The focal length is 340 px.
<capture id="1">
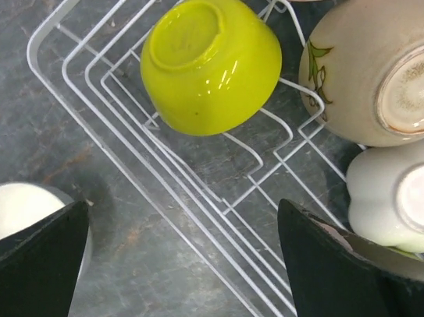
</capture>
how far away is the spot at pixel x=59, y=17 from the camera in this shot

Roughly 22.9 cm.

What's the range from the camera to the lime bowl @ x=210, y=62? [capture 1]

That's 22.6 cm.

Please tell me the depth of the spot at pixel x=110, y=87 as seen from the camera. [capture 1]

The camera is 34.0 cm from the spot at pixel x=110, y=87.

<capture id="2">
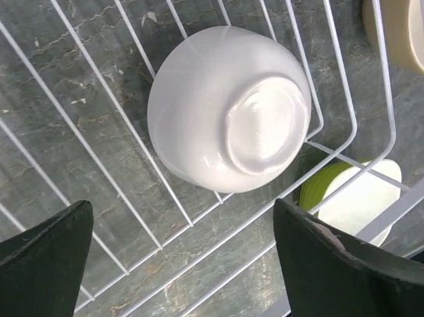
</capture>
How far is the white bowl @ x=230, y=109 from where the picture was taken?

Somewhere near 18.3 cm.

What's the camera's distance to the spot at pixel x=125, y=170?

24.6 cm, roughly.

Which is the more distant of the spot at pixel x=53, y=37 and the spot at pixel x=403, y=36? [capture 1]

The farther one is the spot at pixel x=53, y=37.

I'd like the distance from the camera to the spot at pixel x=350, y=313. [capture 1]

It's roughly 8.5 cm from the lens.

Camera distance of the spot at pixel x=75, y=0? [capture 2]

Roughly 19.8 cm.

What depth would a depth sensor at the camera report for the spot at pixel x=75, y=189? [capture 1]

The camera is 34.5 cm from the spot at pixel x=75, y=189.

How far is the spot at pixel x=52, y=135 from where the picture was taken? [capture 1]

I'd estimate 34.6 cm.

